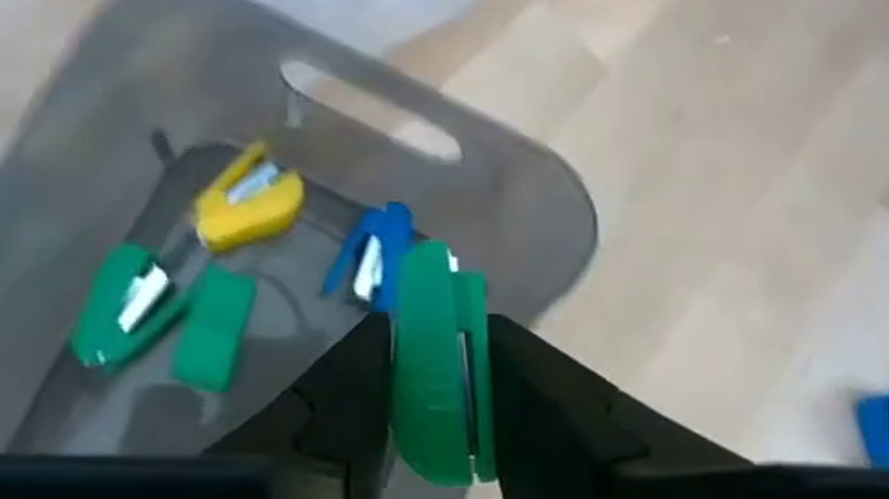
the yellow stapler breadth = 3.7 cm.
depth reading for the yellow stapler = 20.3 cm.
